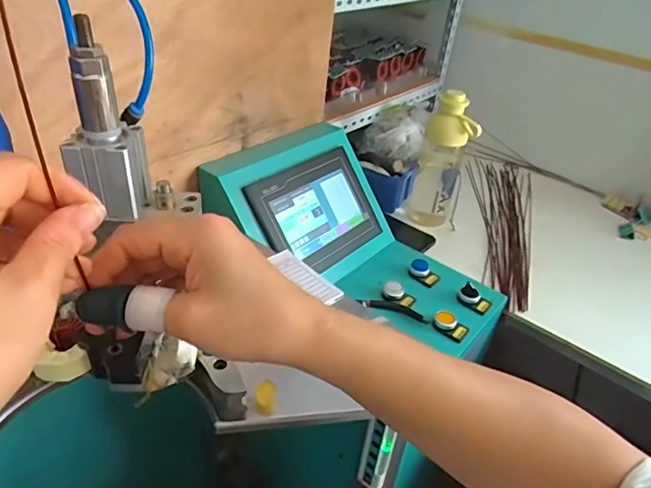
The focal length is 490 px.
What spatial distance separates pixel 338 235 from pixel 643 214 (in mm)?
706

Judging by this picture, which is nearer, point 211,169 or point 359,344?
point 359,344

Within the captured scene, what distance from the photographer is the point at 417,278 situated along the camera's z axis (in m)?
0.716

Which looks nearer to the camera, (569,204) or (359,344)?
(359,344)

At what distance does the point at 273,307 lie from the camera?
0.248 metres

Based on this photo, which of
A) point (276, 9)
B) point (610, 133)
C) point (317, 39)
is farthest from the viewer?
point (610, 133)

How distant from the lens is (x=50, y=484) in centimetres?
78.8

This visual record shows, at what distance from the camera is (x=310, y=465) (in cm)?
74.6

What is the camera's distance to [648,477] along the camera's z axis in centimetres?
26.9

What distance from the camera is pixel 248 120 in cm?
66.2

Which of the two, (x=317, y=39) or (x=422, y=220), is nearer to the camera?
(x=317, y=39)

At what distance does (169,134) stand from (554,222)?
868mm

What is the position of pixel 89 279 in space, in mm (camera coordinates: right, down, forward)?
(-121, 18, 249)

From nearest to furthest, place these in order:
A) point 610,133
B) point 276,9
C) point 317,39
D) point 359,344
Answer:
point 359,344
point 276,9
point 317,39
point 610,133

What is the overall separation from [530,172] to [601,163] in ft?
0.495

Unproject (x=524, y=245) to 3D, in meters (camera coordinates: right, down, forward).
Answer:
(0.357, 0.002, 0.871)

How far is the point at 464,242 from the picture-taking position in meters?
0.872

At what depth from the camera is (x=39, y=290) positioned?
0.184 meters

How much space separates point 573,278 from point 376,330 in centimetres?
104.1

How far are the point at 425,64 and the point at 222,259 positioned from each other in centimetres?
104.4

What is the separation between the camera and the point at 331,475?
0.730 m

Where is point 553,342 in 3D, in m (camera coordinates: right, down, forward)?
(0.325, 0.141, 0.693)

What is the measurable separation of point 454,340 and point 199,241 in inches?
17.67
